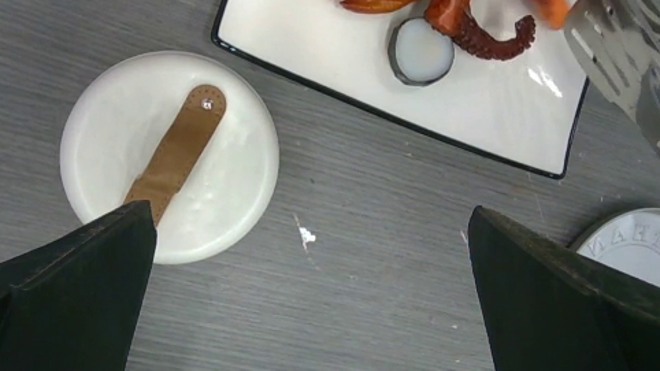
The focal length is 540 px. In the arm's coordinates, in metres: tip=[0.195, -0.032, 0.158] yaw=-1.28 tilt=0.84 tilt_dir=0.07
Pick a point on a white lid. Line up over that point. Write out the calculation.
White lid: pixel (121, 117)
Spot straight below the gripper: (254, 170)
Gap right in the image: about -0.064 m
Gap up in the image: about 0.026 m
Image right, in the arm's axes = (cos(yaw), sin(yaw)) = (cos(-1.28), sin(-1.28)) = (0.287, -0.958)
Image up, in the arm's axes = (-sin(yaw), cos(yaw)) = (0.958, 0.287)
Move = gap right * image right + gap up * image up = -0.064 * (0.287, -0.958) + 0.026 * (0.958, 0.287) = (0.007, 0.069) m
Target = tip + move = (0.195, -0.032) + (0.007, 0.069) = (0.202, 0.037) m
Length of the move = sqrt(0.007^2 + 0.069^2) = 0.069 m
Lined up before moving (within 0.02 m)? 0.069 >= 0.02, so no
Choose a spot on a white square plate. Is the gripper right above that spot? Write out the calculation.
White square plate: pixel (511, 111)
Spot straight below the gripper: (254, 170)
Gap right in the image: about 0.148 m
Gap up in the image: about 0.032 m
Image right, in the arm's axes = (cos(yaw), sin(yaw)) = (cos(-1.28), sin(-1.28)) = (0.287, -0.958)
Image up, in the arm's axes = (-sin(yaw), cos(yaw)) = (0.958, 0.287)
Move = gap right * image right + gap up * image up = 0.148 * (0.287, -0.958) + 0.032 * (0.958, 0.287) = (0.073, -0.133) m
Target = tip + move = (0.195, -0.032) + (0.073, -0.133) = (0.268, -0.165) m
Length of the move = sqrt(0.073^2 + (-0.133)^2) = 0.152 m
Lined up (within 0.02 m)? 0.152 >= 0.02, so no
